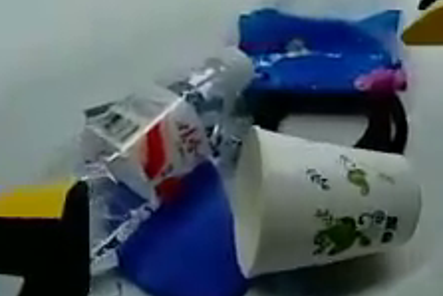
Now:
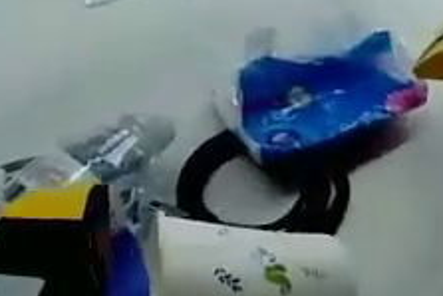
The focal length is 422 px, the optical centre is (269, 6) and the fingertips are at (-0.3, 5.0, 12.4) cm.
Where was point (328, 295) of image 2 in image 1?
[399, 198]
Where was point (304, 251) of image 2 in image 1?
[379, 161]
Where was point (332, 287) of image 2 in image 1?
[402, 191]
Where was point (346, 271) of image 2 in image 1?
[412, 180]
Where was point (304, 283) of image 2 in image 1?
[380, 186]
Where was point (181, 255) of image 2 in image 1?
[278, 159]
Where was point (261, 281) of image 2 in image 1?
[344, 182]
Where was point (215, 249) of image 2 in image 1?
[306, 154]
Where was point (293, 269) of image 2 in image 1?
[370, 173]
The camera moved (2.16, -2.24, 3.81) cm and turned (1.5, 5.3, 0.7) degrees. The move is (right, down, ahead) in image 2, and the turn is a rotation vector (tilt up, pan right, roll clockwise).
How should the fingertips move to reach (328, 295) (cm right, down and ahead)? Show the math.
Match in image 1: (399, 198)
Lens distortion: too large to triangulate
Estimated depth: about 14.2 cm
Right of the camera: about 2.4 cm
Down from the camera: about 11.8 cm
Offset = (right, down, depth) - fingertips = (2.4, 11.8, 14.2) - (-0.3, 5.0, 12.4) = (2.7, 6.8, 1.8) cm
Between the fingers? no
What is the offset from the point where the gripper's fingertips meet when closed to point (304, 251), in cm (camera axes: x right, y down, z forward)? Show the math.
Match in image 1: (379, 161)
Lens distortion: too large to triangulate
Estimated depth: about 15.5 cm
Right of the camera: about 1.5 cm
Down from the camera: about 10.3 cm
Offset = (right, down, depth) - fingertips = (1.5, 10.3, 15.5) - (-0.3, 5.0, 12.4) = (1.8, 5.3, 3.1) cm
Between the fingers? no
